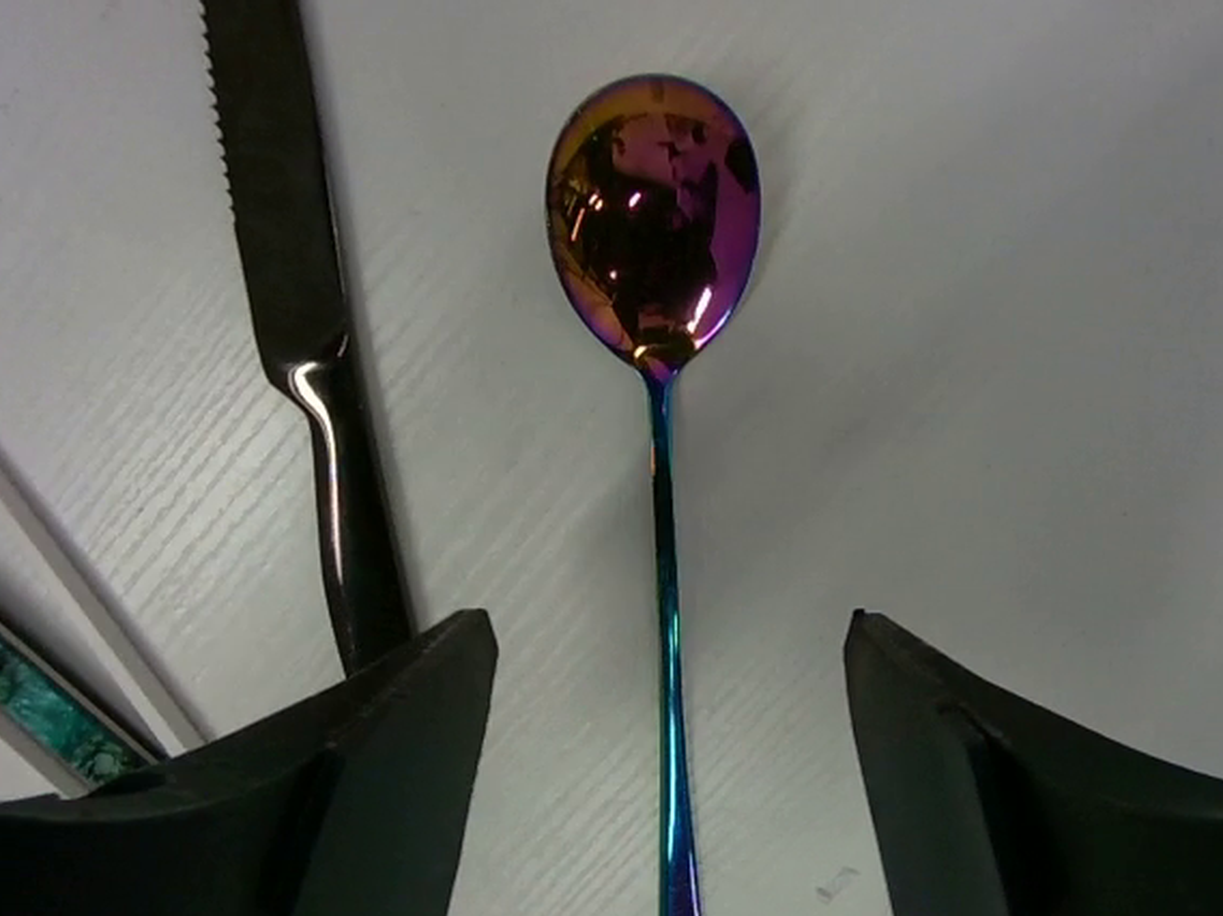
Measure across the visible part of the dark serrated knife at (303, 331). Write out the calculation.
Real size: about 1.9 cm
Edges: (257, 340), (348, 324)
Apparent size = sqrt((348 - 257)^2 + (340 - 324)^2) = 92 px
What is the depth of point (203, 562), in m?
0.18
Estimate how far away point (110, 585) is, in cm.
18.4
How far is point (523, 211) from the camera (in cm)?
16.7
